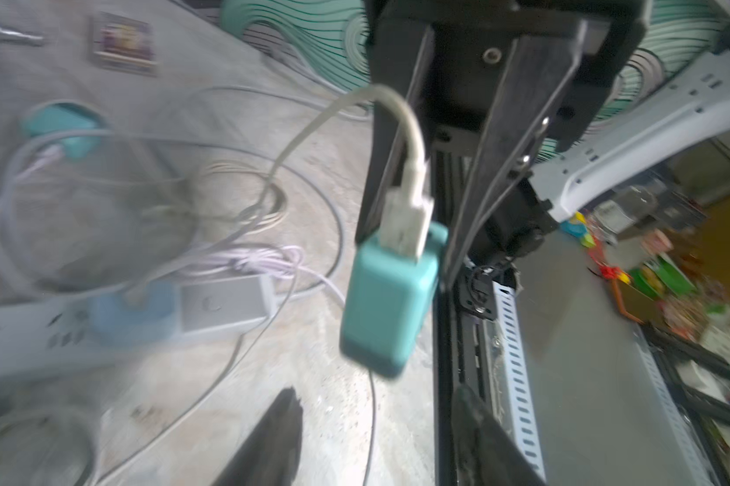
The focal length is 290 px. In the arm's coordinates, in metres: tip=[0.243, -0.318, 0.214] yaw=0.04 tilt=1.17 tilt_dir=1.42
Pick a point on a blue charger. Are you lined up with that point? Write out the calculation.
Blue charger: pixel (133, 310)
Spot straight below the gripper: (271, 444)
Error right in the picture ≈ -0.115 m
Error up in the picture ≈ 0.063 m
Picture right, in the arm's axes = (cos(yaw), sin(yaw)) = (cos(0.04), sin(0.04)) = (0.999, 0.040)
Picture up, in the arm's axes = (-sin(yaw), cos(yaw)) = (-0.040, 0.999)
Move = error right × picture right + error up × picture up = -0.115 × (0.999, 0.040) + 0.063 × (-0.040, 0.999) = (-0.117, 0.058) m
Target = tip + move = (0.243, -0.318) + (-0.117, 0.058) = (0.126, -0.260) m
Distance to move = √((-0.117)² + 0.058²) = 0.131 m
Lined up (within 0.02 m)? 0.131 ≥ 0.02, so no
